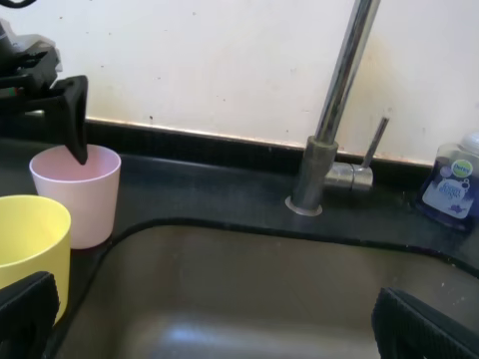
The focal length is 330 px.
**Question:** Pushing the pink cup away from the faucet: left or right, camera view?
**Answer:** left

**Question:** Listing them right to left as the camera sees them, which should I name first, the soap bottle @ (470, 170) or the faucet?
**Answer:** the soap bottle

**Question:** Using clock directions with 12 straight ahead, is the soap bottle @ (470, 170) nearer 9 o'clock or 3 o'clock for someone behind the camera facing the same way?
**Answer:** 3 o'clock

**Question:** If this photo were rotated 360 degrees, which side would the pink cup be on, right or left?
**Answer:** left

